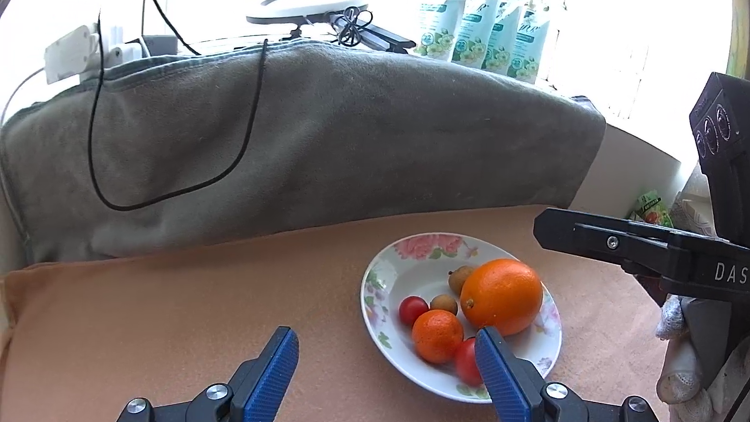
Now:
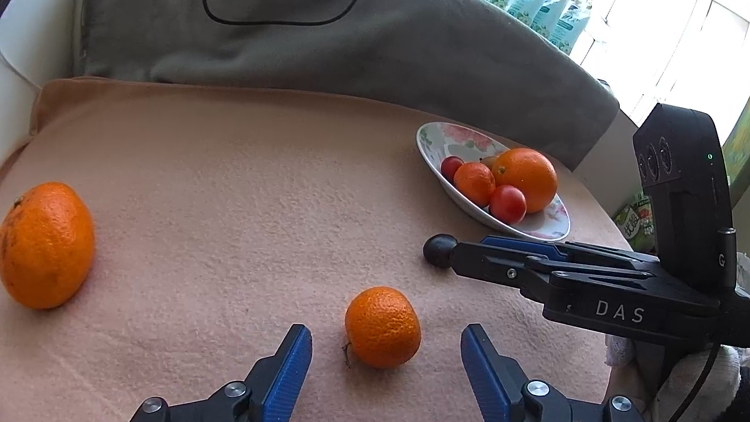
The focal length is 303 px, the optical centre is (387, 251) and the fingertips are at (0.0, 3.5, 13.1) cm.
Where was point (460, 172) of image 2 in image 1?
[418, 329]
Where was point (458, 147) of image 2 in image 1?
[422, 266]
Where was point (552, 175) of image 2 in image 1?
[532, 286]
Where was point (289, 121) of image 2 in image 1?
[228, 290]
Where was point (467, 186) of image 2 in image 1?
[426, 349]
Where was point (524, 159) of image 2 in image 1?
[495, 287]
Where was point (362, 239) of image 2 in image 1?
out of view
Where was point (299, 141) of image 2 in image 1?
[240, 320]
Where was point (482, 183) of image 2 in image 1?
[443, 343]
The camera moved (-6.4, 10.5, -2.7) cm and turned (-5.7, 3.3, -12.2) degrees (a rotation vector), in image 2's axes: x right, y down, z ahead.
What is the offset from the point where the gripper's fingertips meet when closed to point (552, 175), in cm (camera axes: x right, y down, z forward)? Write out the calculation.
In image 1: (532, 286)
Lens distortion: too large to triangulate
Depth ≈ 25.6 cm
Right of the camera ≈ 16.0 cm
Down from the camera ≈ -7.3 cm
Offset = (right, down, depth) - fingertips = (16.0, -7.3, 25.6) - (0.0, 3.5, 13.1) = (16.0, -10.8, 12.5) cm
Would closing now pinch that exact spot? no
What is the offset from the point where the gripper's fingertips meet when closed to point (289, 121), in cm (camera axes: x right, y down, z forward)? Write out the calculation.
In image 1: (228, 290)
Lens distortion: too large to triangulate
Depth ≈ 26.4 cm
Right of the camera ≈ -9.5 cm
Down from the camera ≈ -12.6 cm
Offset = (right, down, depth) - fingertips = (-9.5, -12.6, 26.4) - (0.0, 3.5, 13.1) = (-9.5, -16.1, 13.3) cm
Would closing now pinch that exact spot? no
